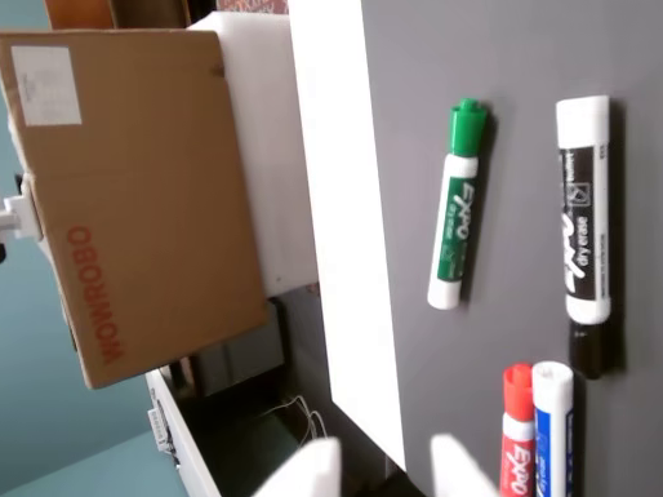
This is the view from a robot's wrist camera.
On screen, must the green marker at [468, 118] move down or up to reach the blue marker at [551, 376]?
Down.
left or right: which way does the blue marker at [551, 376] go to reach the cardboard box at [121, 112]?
Left.
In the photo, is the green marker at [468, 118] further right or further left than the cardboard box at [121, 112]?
Right.
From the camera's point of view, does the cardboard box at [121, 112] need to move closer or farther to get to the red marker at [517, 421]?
Closer.
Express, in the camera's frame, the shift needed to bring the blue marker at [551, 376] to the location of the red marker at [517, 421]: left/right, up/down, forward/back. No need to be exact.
Left: 13 mm; down: 29 mm; forward: 15 mm.
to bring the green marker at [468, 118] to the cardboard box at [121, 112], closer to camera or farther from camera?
Farther.
